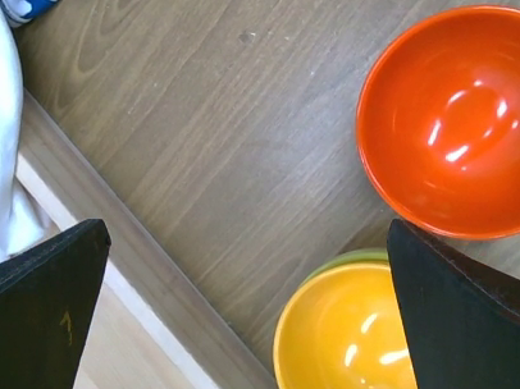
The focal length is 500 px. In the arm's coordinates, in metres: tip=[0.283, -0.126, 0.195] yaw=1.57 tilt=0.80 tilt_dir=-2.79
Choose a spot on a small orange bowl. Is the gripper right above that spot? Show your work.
Small orange bowl: pixel (482, 128)
Where the gripper would land: (354, 159)
Error right in the image ~ 0.073 m
Error up in the image ~ 0.023 m
Image right, in the arm's axes = (cos(yaw), sin(yaw)) = (cos(1.57), sin(1.57)) = (0.001, 1.000)
Image up, in the arm's axes = (-sin(yaw), cos(yaw)) = (-1.000, 0.001)
Move = error right * image right + error up * image up = 0.073 * (0.001, 1.000) + 0.023 * (-1.000, 0.001) = (-0.023, 0.073) m
New position = tip + move = (0.283, -0.126) + (-0.023, 0.073) = (0.260, -0.053) m
Distance to move = sqrt((-0.023)**2 + 0.073**2) = 0.077 m
Lined up (within 0.02 m)? 0.077 >= 0.02, so no
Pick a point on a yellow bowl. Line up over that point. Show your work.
Yellow bowl: pixel (345, 375)
Where the gripper would land: (354, 159)
Error right in the image ~ 0.007 m
Error up in the image ~ -0.117 m
Image right, in the arm's axes = (cos(yaw), sin(yaw)) = (cos(1.57), sin(1.57)) = (0.001, 1.000)
Image up, in the arm's axes = (-sin(yaw), cos(yaw)) = (-1.000, 0.001)
Move = error right * image right + error up * image up = 0.007 * (0.001, 1.000) + (-0.117) * (-1.000, 0.001) = (0.117, 0.007) m
New position = tip + move = (0.283, -0.126) + (0.117, 0.007) = (0.400, -0.119) m
Distance to move = sqrt(0.117**2 + 0.007**2) = 0.117 m
Lined up before moving (within 0.02 m)? 0.117 >= 0.02, so no
